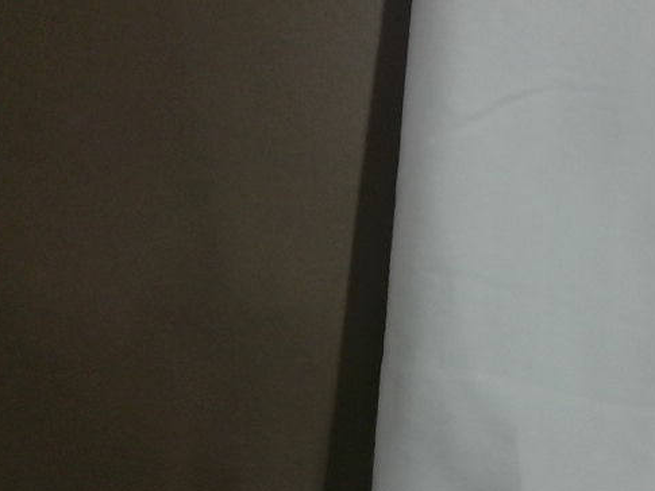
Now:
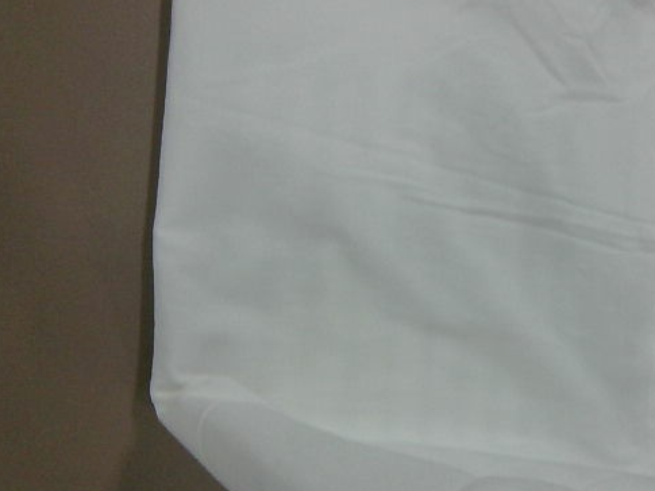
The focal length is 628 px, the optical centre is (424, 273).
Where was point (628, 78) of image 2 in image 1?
out of view
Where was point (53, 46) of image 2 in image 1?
out of view
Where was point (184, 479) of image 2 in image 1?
out of view
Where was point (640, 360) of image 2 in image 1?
out of view
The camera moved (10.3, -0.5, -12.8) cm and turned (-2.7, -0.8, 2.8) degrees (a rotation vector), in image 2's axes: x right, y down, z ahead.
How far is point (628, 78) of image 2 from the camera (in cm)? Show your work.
Match in image 1: out of view, so can't triangulate
Depth by eye: about 42.0 cm
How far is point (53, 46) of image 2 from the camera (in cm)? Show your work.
Match in image 1: out of view, so can't triangulate
Depth by eye: about 28.5 cm
